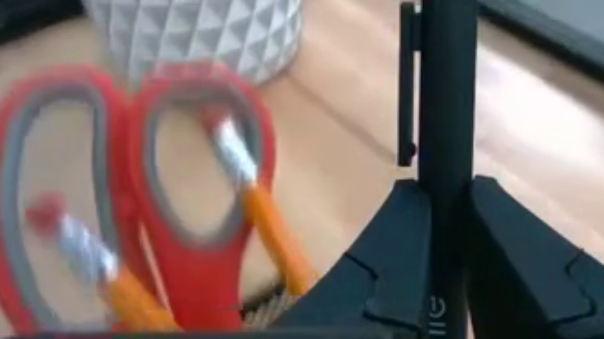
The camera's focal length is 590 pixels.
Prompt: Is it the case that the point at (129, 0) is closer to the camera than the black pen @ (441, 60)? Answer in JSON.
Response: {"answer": false}

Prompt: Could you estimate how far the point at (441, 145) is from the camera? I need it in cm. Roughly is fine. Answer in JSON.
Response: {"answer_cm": 10}

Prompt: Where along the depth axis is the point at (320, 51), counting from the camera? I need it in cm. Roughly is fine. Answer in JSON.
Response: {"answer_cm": 40}

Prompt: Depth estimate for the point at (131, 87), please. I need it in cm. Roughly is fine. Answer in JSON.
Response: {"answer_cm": 38}

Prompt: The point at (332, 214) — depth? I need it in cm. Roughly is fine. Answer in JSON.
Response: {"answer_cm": 31}

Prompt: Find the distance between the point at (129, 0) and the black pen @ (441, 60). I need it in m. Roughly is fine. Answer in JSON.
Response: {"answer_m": 0.26}

